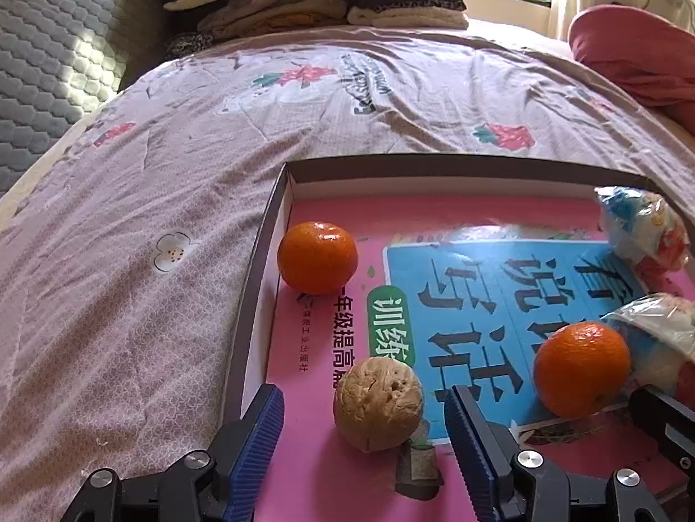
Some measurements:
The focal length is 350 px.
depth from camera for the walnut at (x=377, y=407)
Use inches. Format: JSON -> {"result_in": 4.3}
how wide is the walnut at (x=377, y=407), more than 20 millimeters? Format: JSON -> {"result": true}
